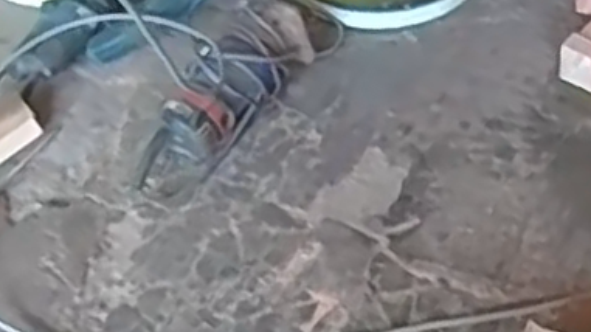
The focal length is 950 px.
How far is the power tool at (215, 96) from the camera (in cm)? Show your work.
Edge pixels: (299, 8), (137, 186)
Real size parallel to the image plane ≈ 27.4 cm
Size in the image = √((299 − 137)² + (186 − 8)²) = 241 px
Depth = focal length × real size / size in the image = 950 × 27.4 / 241 = 108.0 cm
